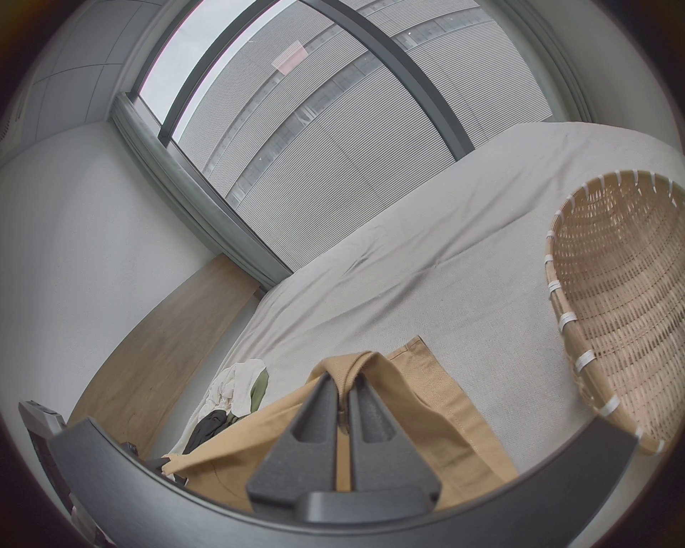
Question: Out of pixel (429, 311) and pixel (180, 326), which one is the farther away?
Answer: Pixel (180, 326)

Question: What's the depth to pixel (232, 327)? I need it in millimetres.
Answer: About 1083 millimeters

Question: Which lies at the greater depth: pixel (324, 288) or pixel (293, 209)?
Answer: Pixel (293, 209)

Question: Between pixel (368, 170) and pixel (456, 290), which is further from where the shot was taken?
Answer: Pixel (368, 170)

